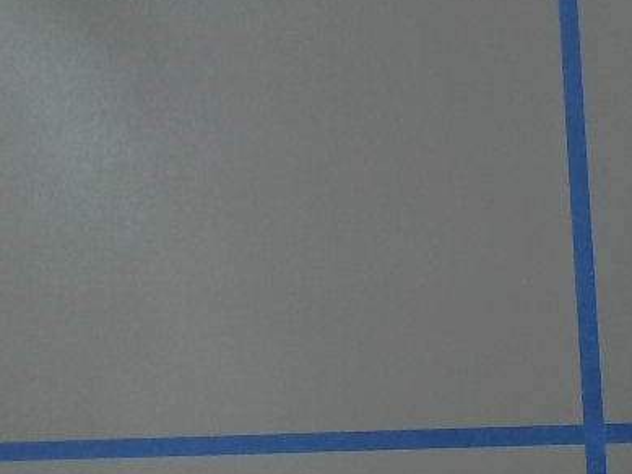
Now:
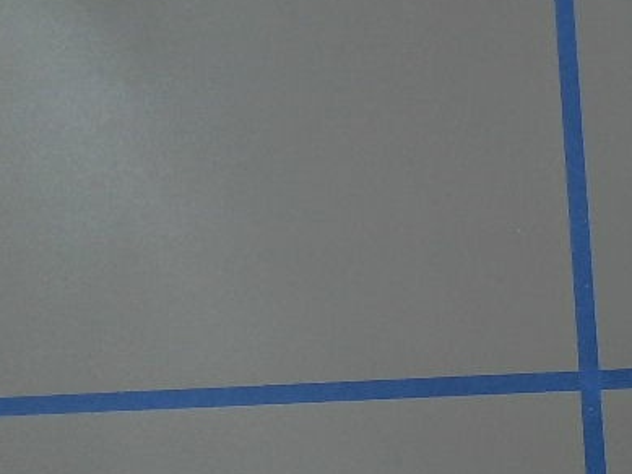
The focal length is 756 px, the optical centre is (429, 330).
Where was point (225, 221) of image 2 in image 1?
[227, 267]
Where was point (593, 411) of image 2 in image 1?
[598, 465]
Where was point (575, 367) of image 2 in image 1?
[580, 421]
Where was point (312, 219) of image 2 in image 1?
[315, 267]
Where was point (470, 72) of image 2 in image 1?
[476, 119]
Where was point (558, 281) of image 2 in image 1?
[562, 333]
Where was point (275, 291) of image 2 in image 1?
[277, 339]
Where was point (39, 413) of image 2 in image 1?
[39, 459]
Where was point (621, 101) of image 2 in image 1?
[628, 151]
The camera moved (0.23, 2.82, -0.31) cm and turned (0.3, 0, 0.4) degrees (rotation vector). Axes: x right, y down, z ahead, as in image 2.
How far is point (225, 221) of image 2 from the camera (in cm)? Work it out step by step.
Match in image 1: (227, 267)
Lens distortion: small
Corrected for the turn = (227, 267) rotated by (-0.3, 0, -0.4) degrees = (227, 272)
Shift in y = 272 - 221 = 51 px
Pixels from centre = 272 - 330 = -58 px
Depth = (focal length × move down - pixels from centre × move ahead) / shift = (756 × 2.82 - (-58) × (-0.31)) / 51 = (2131.92 - 17.98) / 51 = 2113.94 / 51 = 41.4 cm
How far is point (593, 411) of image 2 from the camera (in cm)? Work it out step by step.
Match in image 1: (598, 465)
Lens distortion: small
Corrected for the turn = (598, 465) rotated by (-0.3, 0, -0.4) degrees = (599, 468)
Shift in y = 468 - 411 = 57 px
Pixels from centre = 468 - 330 = 138 px
Depth = (focal length × move down - pixels from centre × move ahead) / shift = (756 × 2.82 - 138 × (-0.31)) / 57 = (2131.92 - (-42.78)) / 57 = 2174.7 / 57 = 38.2 cm
